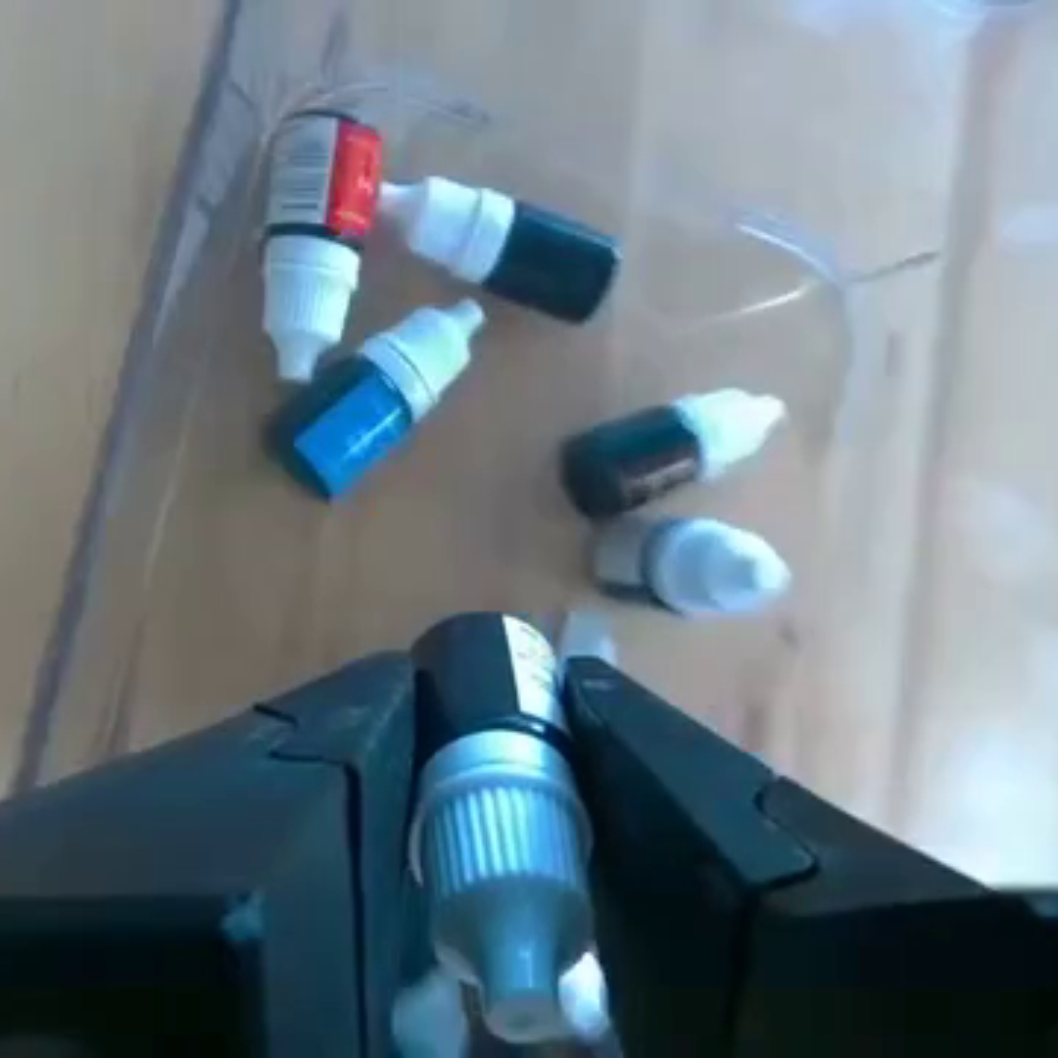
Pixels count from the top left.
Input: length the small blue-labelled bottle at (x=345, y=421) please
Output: About 53 millimeters, I think.
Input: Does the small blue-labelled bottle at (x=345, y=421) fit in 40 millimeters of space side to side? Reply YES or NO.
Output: YES
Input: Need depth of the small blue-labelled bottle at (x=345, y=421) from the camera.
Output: Roughly 182 millimeters.
